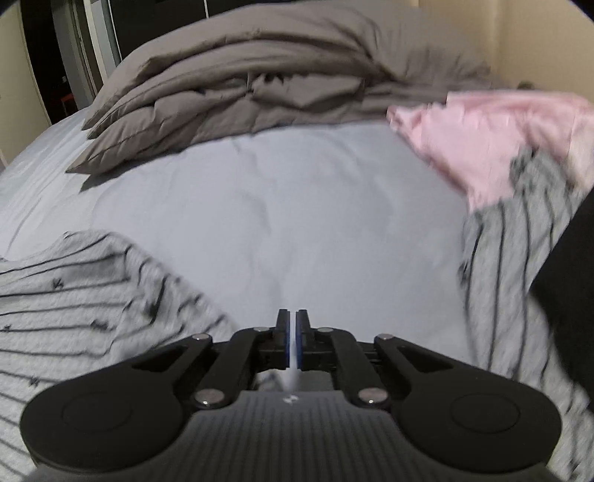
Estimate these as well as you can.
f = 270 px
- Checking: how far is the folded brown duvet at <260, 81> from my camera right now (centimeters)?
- about 39.3 centimeters
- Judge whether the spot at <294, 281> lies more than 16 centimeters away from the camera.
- yes
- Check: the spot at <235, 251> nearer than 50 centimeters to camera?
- yes
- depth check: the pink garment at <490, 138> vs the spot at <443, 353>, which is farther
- the pink garment at <490, 138>
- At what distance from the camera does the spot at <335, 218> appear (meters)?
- about 0.264 meters
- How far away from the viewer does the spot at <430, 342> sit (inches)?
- about 6.7 inches
